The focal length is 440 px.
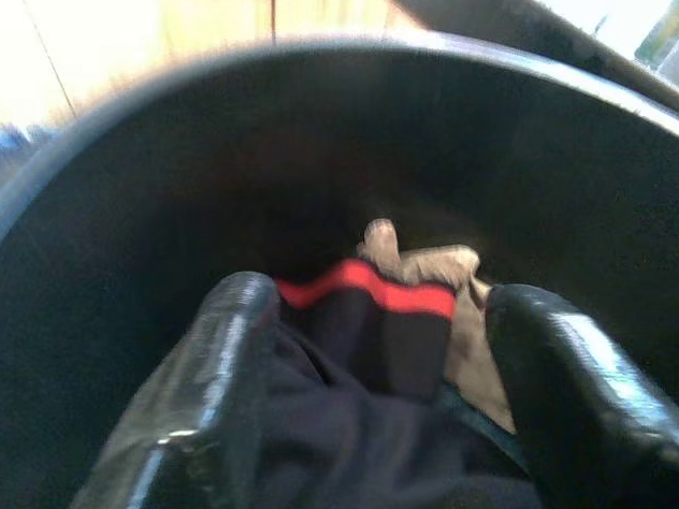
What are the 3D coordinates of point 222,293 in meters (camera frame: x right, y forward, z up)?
(-0.023, 0.086, -0.008)

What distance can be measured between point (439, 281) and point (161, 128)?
0.172m

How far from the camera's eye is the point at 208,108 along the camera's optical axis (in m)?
0.169

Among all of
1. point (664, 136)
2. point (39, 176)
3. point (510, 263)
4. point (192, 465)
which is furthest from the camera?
point (510, 263)

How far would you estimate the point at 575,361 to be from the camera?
66 millimetres

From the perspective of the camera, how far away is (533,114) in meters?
0.206

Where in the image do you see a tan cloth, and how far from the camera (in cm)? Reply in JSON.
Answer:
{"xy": [437, 265], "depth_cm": 26.1}

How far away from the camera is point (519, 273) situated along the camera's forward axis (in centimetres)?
25.3

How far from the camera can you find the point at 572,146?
208mm

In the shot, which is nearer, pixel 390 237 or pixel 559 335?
pixel 559 335

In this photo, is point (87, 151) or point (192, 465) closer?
point (192, 465)

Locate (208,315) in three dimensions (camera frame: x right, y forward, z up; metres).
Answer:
(-0.023, 0.076, -0.010)

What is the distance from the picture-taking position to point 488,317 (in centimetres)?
10.2

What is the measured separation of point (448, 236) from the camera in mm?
259

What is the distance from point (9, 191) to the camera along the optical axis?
0.364 feet

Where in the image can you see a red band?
(398, 296)

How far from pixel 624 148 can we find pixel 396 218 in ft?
0.383

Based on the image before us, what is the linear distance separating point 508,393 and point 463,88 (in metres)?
0.158

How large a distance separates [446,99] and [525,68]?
0.121ft
